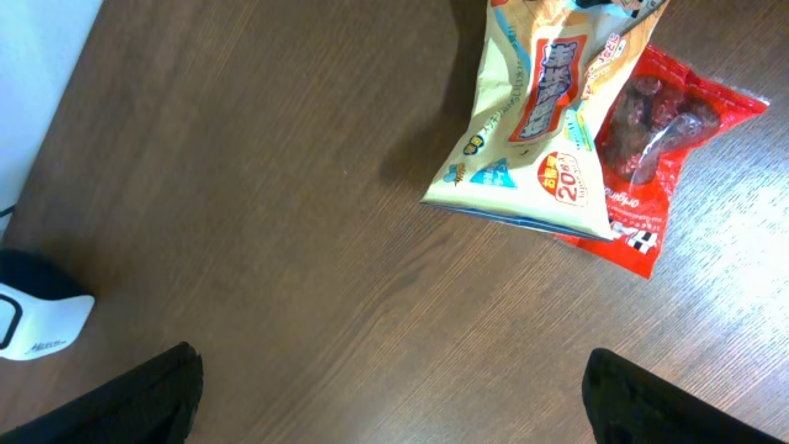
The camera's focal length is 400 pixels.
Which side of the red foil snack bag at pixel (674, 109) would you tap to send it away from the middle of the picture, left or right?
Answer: Left.
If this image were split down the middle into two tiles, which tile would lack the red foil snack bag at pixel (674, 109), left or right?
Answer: Left.
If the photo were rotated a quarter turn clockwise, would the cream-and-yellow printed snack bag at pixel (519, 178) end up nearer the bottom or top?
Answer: Bottom.
